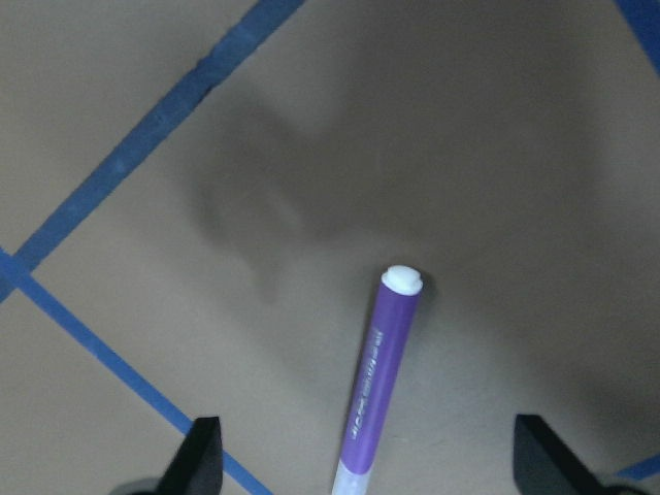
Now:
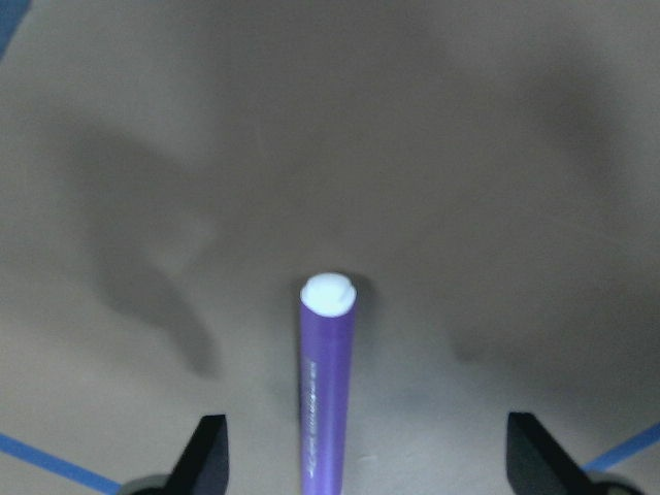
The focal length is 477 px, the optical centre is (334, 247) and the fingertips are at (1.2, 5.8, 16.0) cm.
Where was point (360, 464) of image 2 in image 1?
[392, 444]
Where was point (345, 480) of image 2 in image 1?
[379, 449]
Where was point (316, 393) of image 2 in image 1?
[376, 359]
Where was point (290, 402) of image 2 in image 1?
[348, 371]
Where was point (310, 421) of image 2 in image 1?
[366, 384]
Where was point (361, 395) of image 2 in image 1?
[406, 377]
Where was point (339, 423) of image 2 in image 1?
[387, 391]
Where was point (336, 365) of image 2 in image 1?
[397, 339]
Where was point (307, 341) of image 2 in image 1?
[379, 314]
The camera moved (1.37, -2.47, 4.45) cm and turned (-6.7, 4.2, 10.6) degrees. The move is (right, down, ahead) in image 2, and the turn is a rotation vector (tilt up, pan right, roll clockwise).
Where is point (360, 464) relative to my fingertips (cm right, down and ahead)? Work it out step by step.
Match in image 1: (392, 444)
Lens distortion: small
Corrected for the turn = (392, 444) rotated by (6.7, -4.2, -10.6) degrees = (384, 370)
Disparity in y = 370 − 464 = -94 px
Pixels from centre = 370 − 247 = 123 px
Depth = (focal length × move down − pixels from centre × move ahead) ÷ disparity = (477 × (-2.47) − 123 × 4.45) ÷ (-94) = (-1178.19 − 547.35) ÷ (-94) = -1725.54 ÷ (-94) = 18.4 cm
Right of the camera = (x − centre x) × depth ÷ focal length = (360 − 334) × 18.4 ÷ 477 = 1.0 cm
Down from the camera = (y − centre y) × depth ÷ focal length = (464 − 247) × 18.4 ÷ 477 = 8.4 cm
From the fingertips = (right, down, depth) − fingertips = (1.0, 8.4, 18.4) − (1.2, 5.8, 16.0) = (-0.2, 2.6, 2.4) cm
Is that point where the fingertips would close? no
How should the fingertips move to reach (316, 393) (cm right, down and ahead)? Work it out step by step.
Match in image 1: (376, 359)
Lens distortion: small
Corrected for the turn = (376, 359) rotated by (6.7, -4.2, -10.6) degrees = (355, 295)
Disparity in y = 295 − 393 = -98 px
Pixels from centre = 295 − 247 = 48 px
Depth = (focal length × move down − pixels from centre × move ahead) ÷ disparity = (477 × (-2.47) − 48 × 4.45) ÷ (-98) = (-1178.19 − 213.6) ÷ (-98) = -1391.79 ÷ (-98) = 14.2 cm
Right of the camera = (x − centre x) × depth ÷ focal length = (316 − 334) × 14.2 ÷ 477 = -0.5 cm
Down from the camera = (y − centre y) × depth ÷ focal length = (393 − 247) × 14.2 ÷ 477 = 4.3 cm
From the fingertips = (right, down, depth) − fingertips = (-0.5, 4.3, 14.2) − (1.2, 5.8, 16.0) = (-1.7, -1.5, -1.8) cm
Is that point where the fingertips would close? maybe
